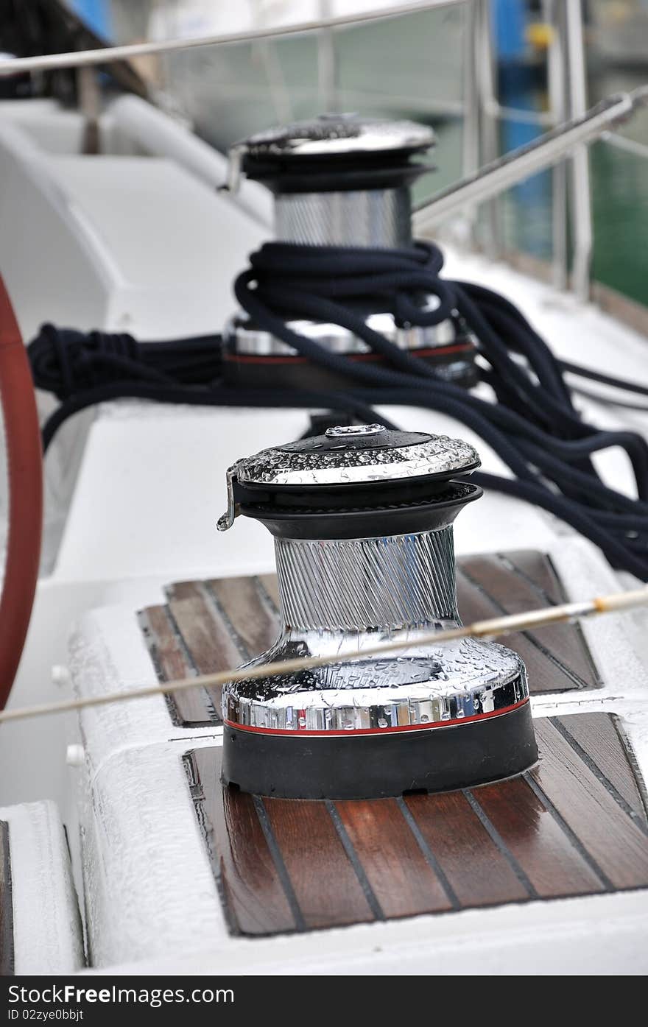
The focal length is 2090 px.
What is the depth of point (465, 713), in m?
1.162
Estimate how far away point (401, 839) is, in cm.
111.8
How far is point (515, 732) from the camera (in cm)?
118.3
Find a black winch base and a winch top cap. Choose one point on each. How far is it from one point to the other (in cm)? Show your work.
Black winch base: pixel (380, 761), depth: about 115.9 cm
Winch top cap: pixel (358, 459), depth: about 116.5 cm
Offset across the image: about 16.8 cm
Depth offset = 116.5 - 115.9 = 0.6 cm
Straight-line distance = sqrt(offset across the image^2 + depth offset^2) = sqrt(16.8^2 + 0.6^2) = 16.8 cm
